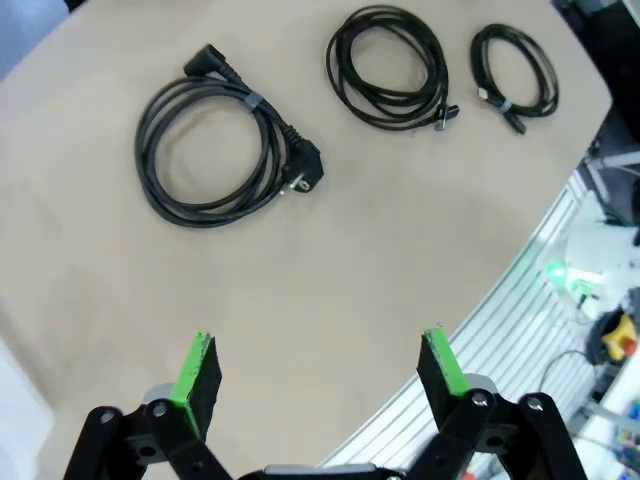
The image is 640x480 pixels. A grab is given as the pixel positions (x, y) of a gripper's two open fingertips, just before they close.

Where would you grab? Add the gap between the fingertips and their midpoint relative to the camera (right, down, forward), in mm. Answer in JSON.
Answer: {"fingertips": [[528, 99], [542, 126]], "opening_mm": 42, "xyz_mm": [304, -188, 421]}

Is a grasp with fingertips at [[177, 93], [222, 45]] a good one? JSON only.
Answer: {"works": false, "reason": "slips"}

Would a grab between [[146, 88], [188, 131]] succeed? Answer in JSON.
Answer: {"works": true}

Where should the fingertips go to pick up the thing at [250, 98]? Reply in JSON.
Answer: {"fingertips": [[225, 120], [269, 81]]}

